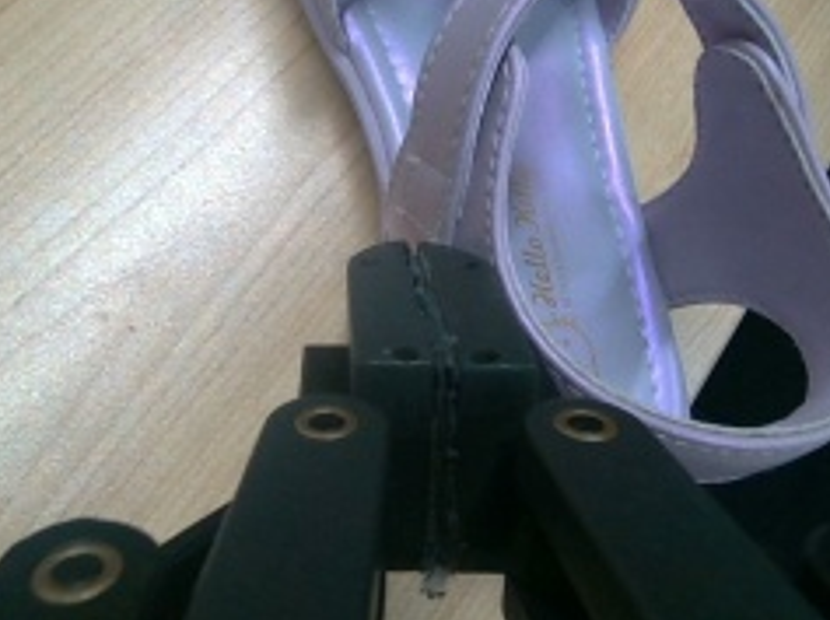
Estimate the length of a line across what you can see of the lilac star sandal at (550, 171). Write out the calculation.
Real size ≈ 6.4 cm
Edges: (385, 234), (798, 79)
Size in the image = √((798 − 385)² + (234 − 79)²) = 441 px
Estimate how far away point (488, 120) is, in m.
0.10
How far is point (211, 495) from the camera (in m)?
0.13
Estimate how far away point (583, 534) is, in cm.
6.1
